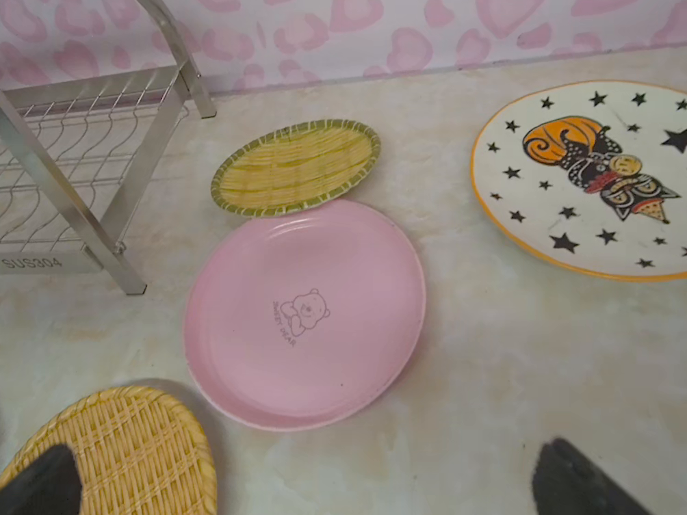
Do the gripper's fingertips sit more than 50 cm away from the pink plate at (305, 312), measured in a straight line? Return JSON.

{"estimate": false}

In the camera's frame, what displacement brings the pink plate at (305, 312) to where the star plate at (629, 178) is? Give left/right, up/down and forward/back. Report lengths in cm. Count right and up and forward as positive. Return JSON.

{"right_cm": 27.6, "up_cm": 10.6, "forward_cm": 0.4}

